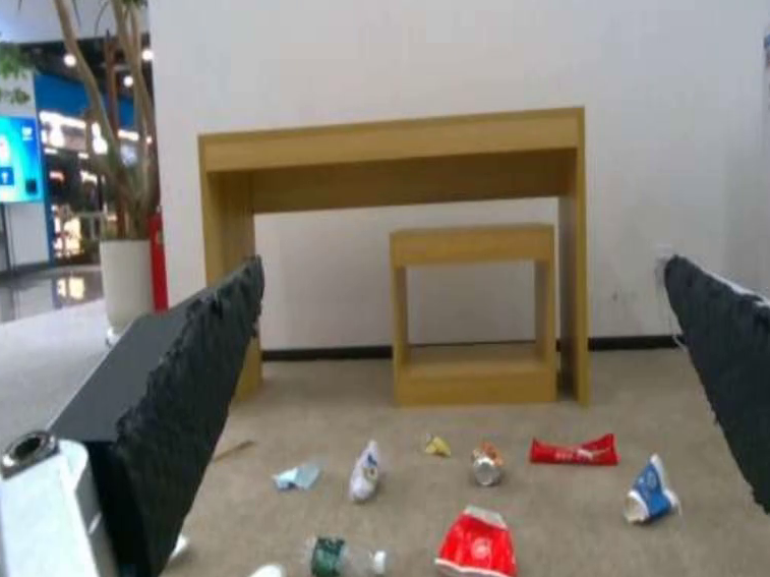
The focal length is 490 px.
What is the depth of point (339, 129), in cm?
164.0
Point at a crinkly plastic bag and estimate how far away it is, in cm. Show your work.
Position in the image: (475, 552)
Edges: (445, 537), (514, 554)
Apparent span = sqrt((514 - 445)^2 + (554 - 537)^2) = 71 px
Actual span: about 13.2 cm
Distance from the camera = focal length * actual span / apparent span = 490 * 13.2 / 71 = 91.1 cm
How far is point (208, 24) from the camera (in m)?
2.212
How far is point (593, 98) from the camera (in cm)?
214.8
